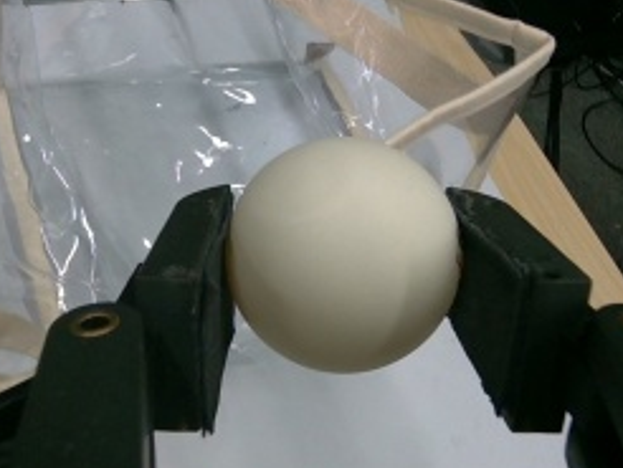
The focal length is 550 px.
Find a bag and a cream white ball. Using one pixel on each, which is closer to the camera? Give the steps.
Bag: pixel (125, 74), depth ≈ 38.7 cm
Cream white ball: pixel (343, 254), depth ≈ 8.1 cm
Depths: 8.1 < 38.7
Closer to the camera: cream white ball
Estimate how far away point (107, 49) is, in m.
0.391
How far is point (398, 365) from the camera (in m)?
0.348
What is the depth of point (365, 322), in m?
0.082
